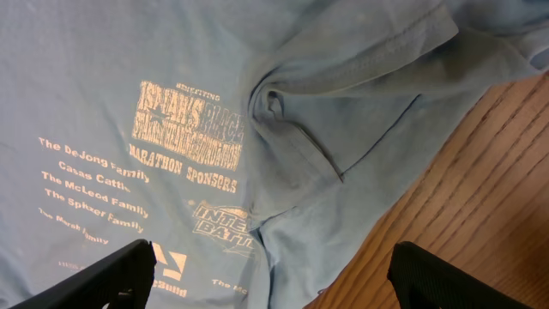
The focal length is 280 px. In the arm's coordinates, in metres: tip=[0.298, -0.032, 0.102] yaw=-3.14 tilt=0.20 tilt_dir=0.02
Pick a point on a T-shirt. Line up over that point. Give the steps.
T-shirt: at (224, 128)
Where the gripper would land: (304, 137)
Error right in the picture ≈ -0.059 m
Error up in the picture ≈ 0.002 m
Picture right, in the arm's axes = (cos(yaw), sin(yaw)) = (cos(-3.14), sin(-3.14)) = (-1.000, -0.002)
Picture up, in the arm's axes = (-sin(yaw), cos(yaw)) = (0.002, -1.000)
Move = error right × picture right + error up × picture up = -0.059 × (-1.000, -0.002) + 0.002 × (0.002, -1.000) = (0.059, -0.002) m
Target = tip + move = (0.298, -0.032) + (0.059, -0.002) = (0.357, -0.034) m
Distance to move = √(0.059² + (-0.002)²) = 0.059 m
Lined up before moving (within 0.02 m)? 0.059 ≥ 0.02, so no
